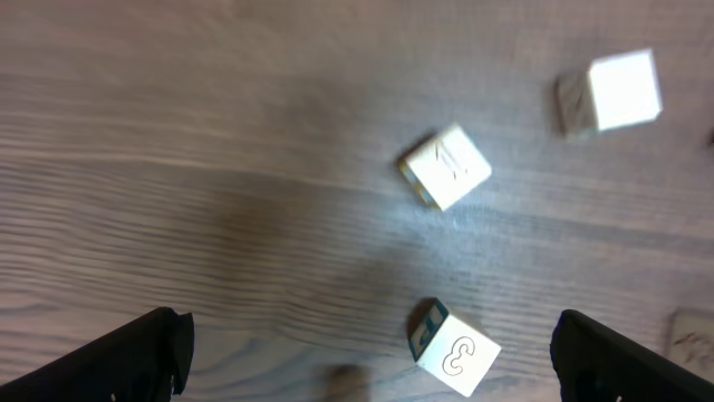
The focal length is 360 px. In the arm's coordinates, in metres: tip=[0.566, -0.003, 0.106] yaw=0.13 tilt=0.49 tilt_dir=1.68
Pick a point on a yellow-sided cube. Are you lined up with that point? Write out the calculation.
Yellow-sided cube: pixel (444, 168)
Going straight down, the gripper lands at: (353, 268)
Offset right in the picture ≈ 0.042 m
Offset up in the picture ≈ 0.052 m
Picture right, in the arm's axes = (cos(yaw), sin(yaw)) = (cos(0.13), sin(0.13)) = (0.992, 0.130)
Picture up, in the arm's axes = (-sin(yaw), cos(yaw)) = (-0.130, 0.992)
Move = offset right · picture right + offset up · picture up = 0.042 · (0.992, 0.130) + 0.052 · (-0.130, 0.992) = (0.035, 0.057) m
New position = tip + move = (0.566, -0.003) + (0.035, 0.057) = (0.601, 0.054) m
Length of the move = √(0.035² + 0.057²) = 0.067 m
Lined up (within 0.02 m)? 0.067 ≥ 0.02, so no
